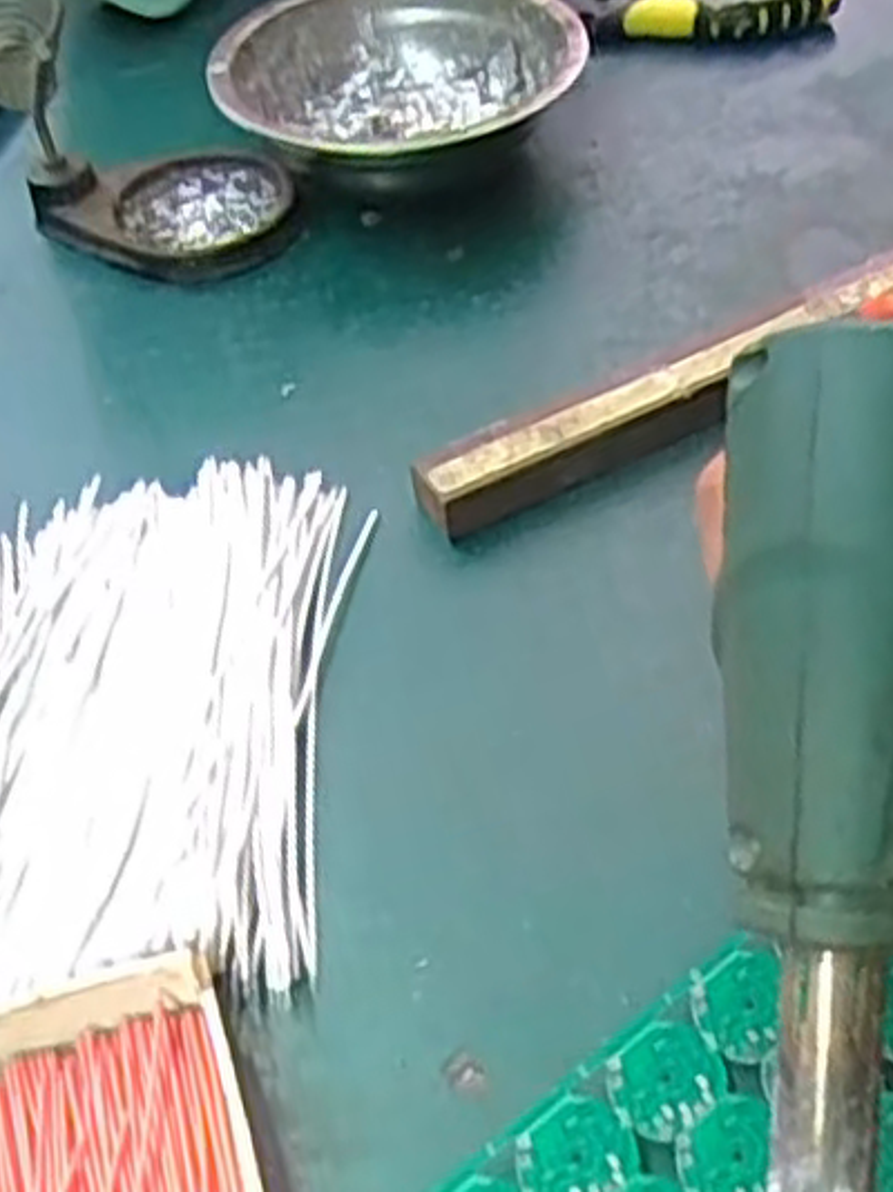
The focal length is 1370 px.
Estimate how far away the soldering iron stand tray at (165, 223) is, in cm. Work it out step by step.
Endpoints: (38, 228), (299, 199)
True span ≈ 8.7 cm
Span in the image = √((299 - 38)² + (228 - 199)²) = 263 px
Distance = focal length · true span / span in the image = 1370 · 8.7 / 263 = 45.3 cm
